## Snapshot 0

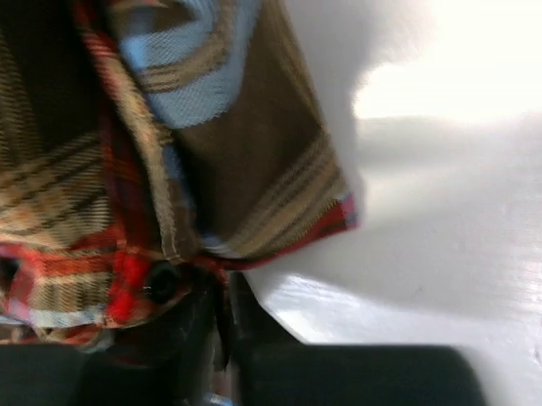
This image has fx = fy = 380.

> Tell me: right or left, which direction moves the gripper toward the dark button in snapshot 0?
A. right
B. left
B
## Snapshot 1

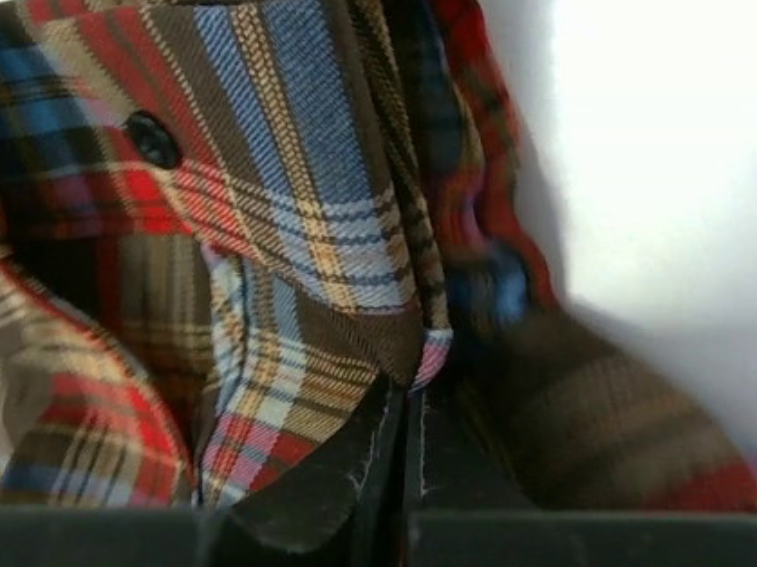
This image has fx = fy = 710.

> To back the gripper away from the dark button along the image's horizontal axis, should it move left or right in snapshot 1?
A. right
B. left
A
